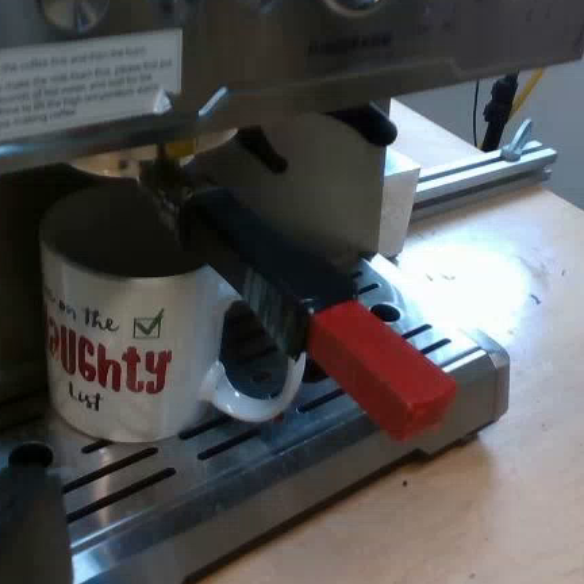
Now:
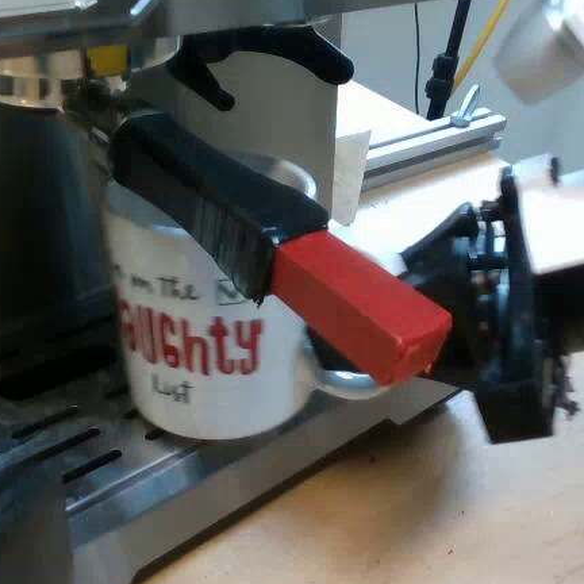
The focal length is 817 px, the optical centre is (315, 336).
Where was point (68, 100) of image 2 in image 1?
[144, 173]
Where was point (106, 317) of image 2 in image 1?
hidden
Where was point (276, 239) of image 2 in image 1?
[311, 310]
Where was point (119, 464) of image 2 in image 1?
[174, 480]
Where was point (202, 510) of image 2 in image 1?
[245, 526]
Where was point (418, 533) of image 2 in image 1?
[443, 556]
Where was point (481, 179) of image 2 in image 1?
[528, 212]
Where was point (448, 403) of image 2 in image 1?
[479, 433]
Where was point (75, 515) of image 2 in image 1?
[133, 526]
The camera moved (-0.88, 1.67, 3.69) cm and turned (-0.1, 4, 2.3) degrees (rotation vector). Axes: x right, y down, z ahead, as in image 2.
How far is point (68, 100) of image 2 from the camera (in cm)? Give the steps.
In image 1: (144, 173)
Lens distortion: small
With the camera's turn undone = (144, 173) rotated by (0.1, -4, -2.3) degrees = (77, 177)
Disparity in y = 177 - 100 = 77 px
Pixels from centre = 177 - 336 = -159 px
Depth = (focal length · move down - pixels from centre · move ahead) / disparity = (817 · 1.67 - (-159) · 3.69) / 77 = (1364.39 - (-586.71)) / 77 = 1951.1 / 77 = 25.3 cm
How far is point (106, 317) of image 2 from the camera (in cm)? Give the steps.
In image 1: hidden, so can't triangulate
Depth by eye ≈ 40.2 cm
